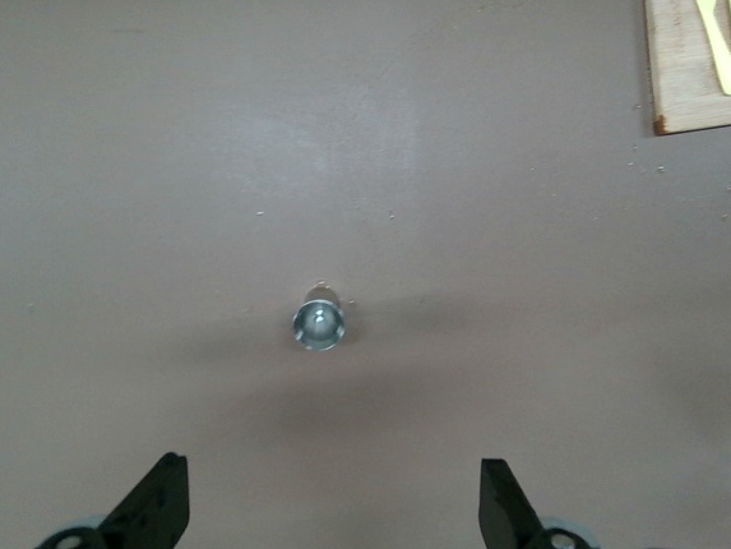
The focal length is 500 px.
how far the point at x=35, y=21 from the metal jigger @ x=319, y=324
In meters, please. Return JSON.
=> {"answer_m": 0.442}
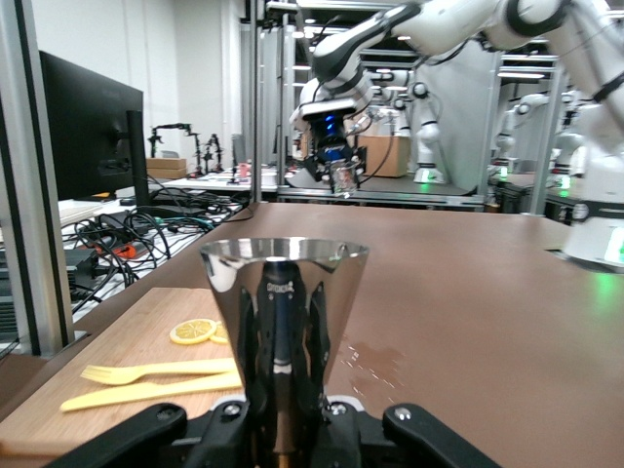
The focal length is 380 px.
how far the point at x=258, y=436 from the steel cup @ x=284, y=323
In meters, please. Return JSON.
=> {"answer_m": 0.037}
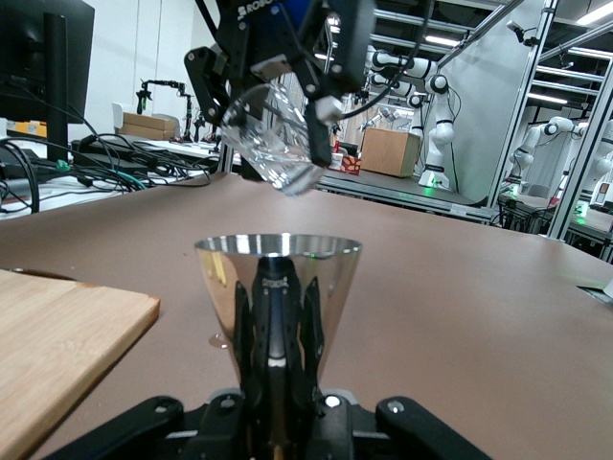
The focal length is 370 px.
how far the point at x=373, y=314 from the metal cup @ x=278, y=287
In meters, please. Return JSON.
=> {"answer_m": 0.344}
